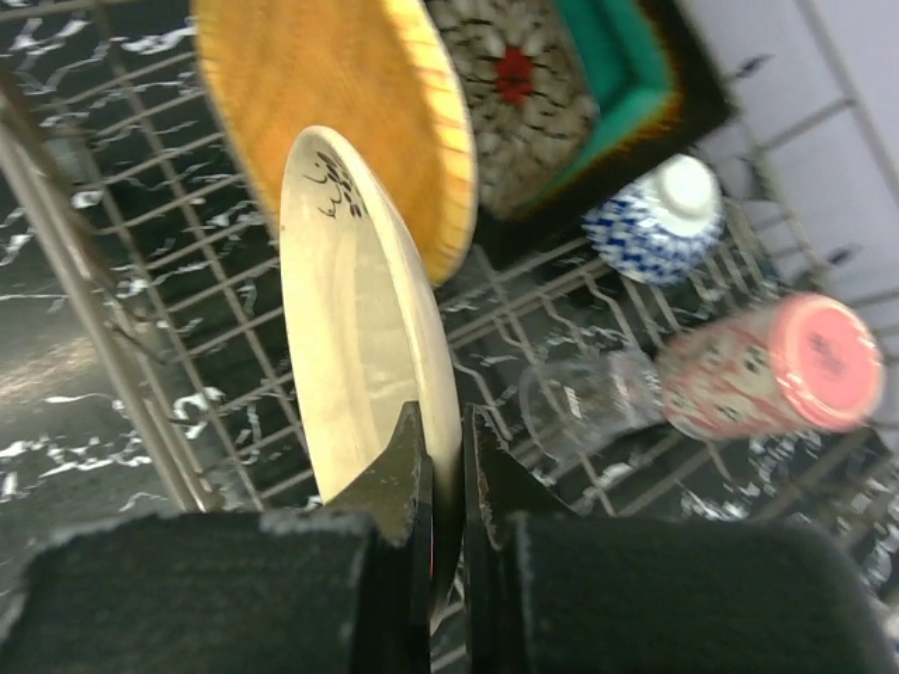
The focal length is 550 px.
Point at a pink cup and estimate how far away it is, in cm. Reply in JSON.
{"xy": [791, 365], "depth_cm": 32.6}
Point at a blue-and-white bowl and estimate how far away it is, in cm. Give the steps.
Location: (660, 225)
Endpoints: (608, 263), (719, 189)
Size in the image = √((719 - 608)² + (263 - 189)²) = 133 px
Actual size ≈ 9.8 cm
Depth = focal length × actual size / size in the image = 550 × 9.8 / 133 = 40.5 cm
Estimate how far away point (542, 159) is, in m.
0.260
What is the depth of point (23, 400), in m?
0.331
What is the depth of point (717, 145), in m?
0.504
